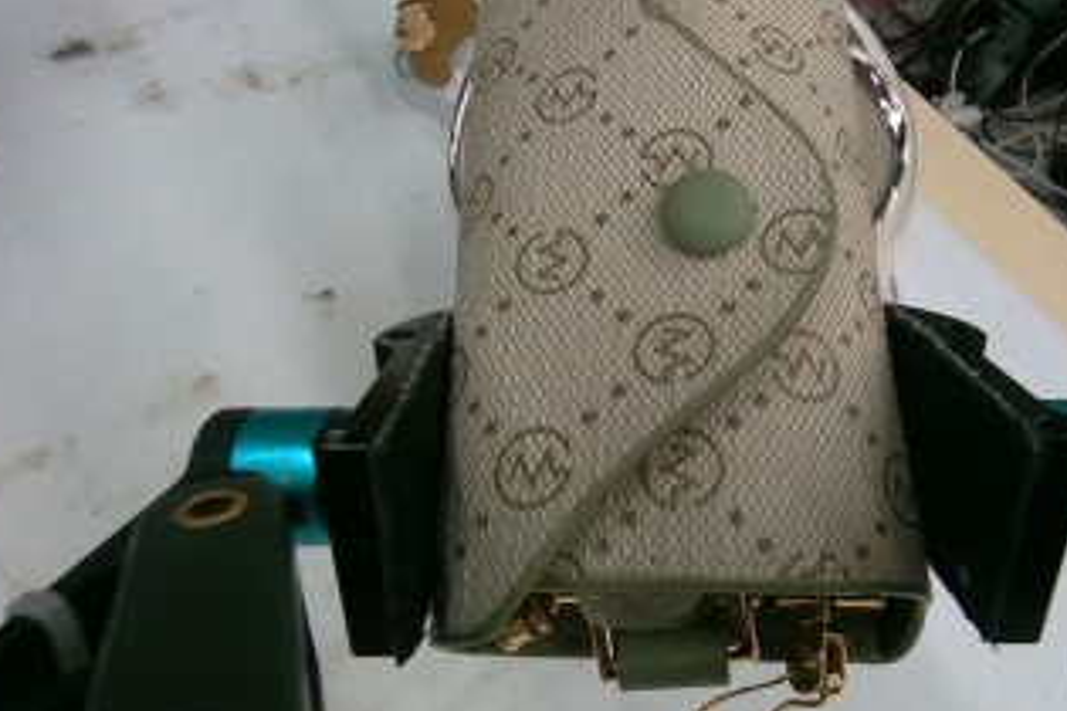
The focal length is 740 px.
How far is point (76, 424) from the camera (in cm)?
23.4
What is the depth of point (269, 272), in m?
0.270
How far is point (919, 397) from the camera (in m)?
0.095
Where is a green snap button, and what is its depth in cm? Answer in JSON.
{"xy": [706, 208], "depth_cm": 9.4}
